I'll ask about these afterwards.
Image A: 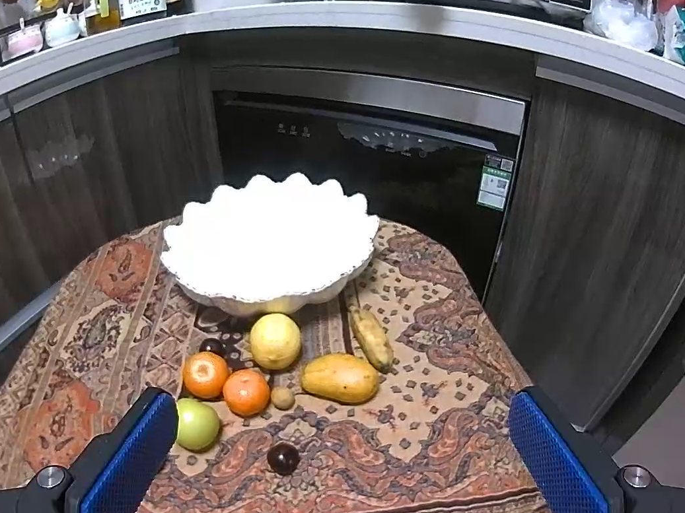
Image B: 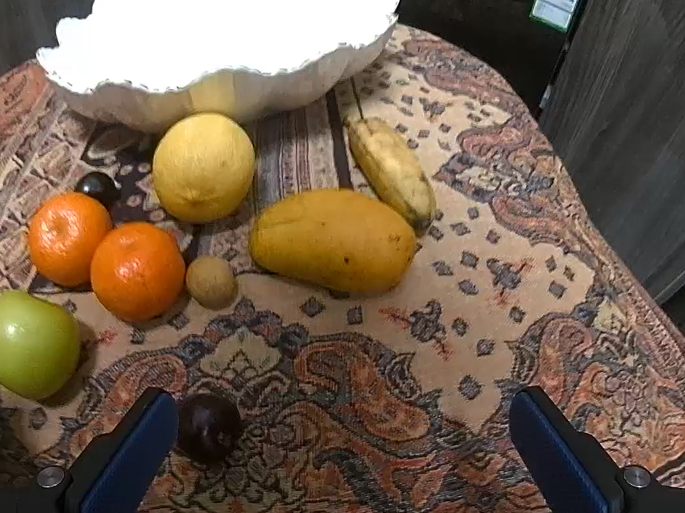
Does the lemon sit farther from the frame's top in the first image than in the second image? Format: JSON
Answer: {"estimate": "yes"}
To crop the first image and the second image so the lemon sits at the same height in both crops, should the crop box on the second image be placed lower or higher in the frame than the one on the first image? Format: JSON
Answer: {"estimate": "higher"}
